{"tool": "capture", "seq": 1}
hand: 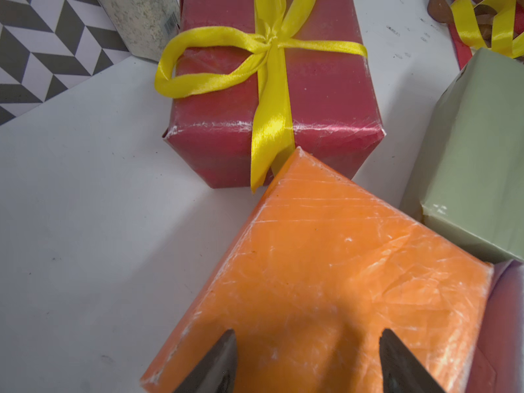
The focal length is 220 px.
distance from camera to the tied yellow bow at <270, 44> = 154 millimeters
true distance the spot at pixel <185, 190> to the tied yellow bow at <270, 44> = 132 millimeters
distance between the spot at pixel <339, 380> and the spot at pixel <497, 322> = 101 millimeters
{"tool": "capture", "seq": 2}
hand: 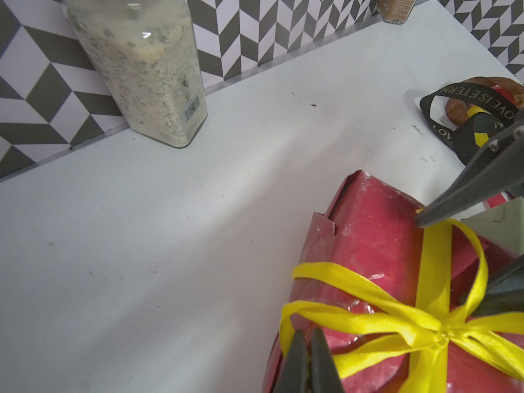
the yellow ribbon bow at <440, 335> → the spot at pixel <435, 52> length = 449 millimeters
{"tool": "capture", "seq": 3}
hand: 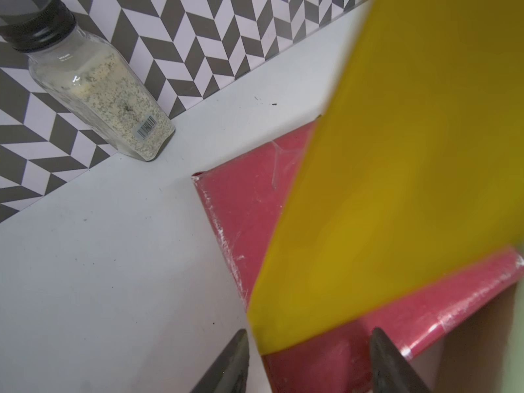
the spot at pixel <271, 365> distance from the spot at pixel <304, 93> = 263 millimeters
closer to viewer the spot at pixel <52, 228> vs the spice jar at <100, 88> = the spice jar at <100, 88>
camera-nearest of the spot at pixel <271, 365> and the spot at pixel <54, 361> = the spot at pixel <271, 365>
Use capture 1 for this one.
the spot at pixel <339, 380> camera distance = 85 millimeters
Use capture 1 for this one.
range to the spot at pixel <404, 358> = 65 millimeters
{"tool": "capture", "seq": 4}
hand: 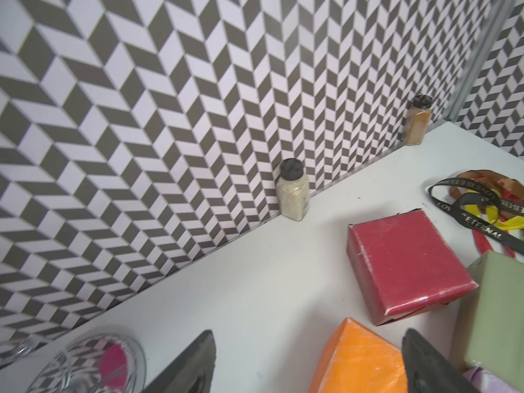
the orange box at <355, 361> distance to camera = 228 millimeters
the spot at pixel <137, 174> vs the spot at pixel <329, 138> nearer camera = the spot at pixel <137, 174>
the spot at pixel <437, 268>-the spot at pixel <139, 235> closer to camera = the spot at pixel <437, 268>
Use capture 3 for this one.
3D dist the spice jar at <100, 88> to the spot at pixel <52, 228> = 147 millimeters
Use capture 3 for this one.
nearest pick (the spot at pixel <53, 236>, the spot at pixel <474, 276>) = the spot at pixel <474, 276>
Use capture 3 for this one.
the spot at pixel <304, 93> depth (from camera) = 270 millimeters
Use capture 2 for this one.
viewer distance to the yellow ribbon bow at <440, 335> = 90 millimeters
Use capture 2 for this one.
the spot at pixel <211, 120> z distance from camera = 233 millimeters
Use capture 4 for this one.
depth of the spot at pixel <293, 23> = 306 millimeters
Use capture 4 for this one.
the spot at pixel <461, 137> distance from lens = 543 millimeters
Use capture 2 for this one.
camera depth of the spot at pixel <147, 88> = 159 millimeters
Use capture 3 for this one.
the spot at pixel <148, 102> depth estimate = 241 millimeters
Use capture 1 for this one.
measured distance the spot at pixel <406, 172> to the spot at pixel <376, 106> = 101 millimeters
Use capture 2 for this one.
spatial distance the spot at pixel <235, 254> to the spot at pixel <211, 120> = 129 millimeters
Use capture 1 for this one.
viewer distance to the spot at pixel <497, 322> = 104 millimeters
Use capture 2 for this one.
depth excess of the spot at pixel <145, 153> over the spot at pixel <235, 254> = 28 millimeters
